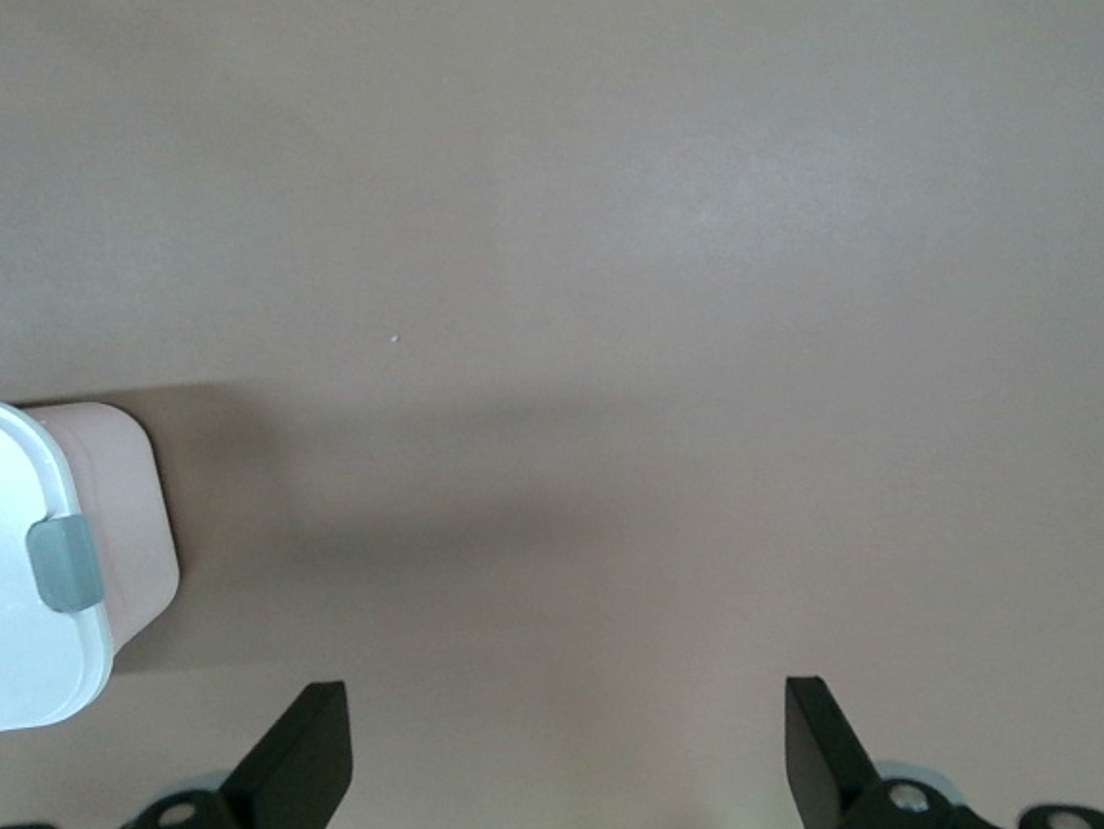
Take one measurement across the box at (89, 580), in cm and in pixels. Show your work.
True size ≈ 22.2 cm
Opposite edges: (89, 404), (89, 701)
Size in the image = 701 - 404 = 297 px
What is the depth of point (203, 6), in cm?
56.7
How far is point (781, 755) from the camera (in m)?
0.682
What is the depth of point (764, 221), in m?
0.588
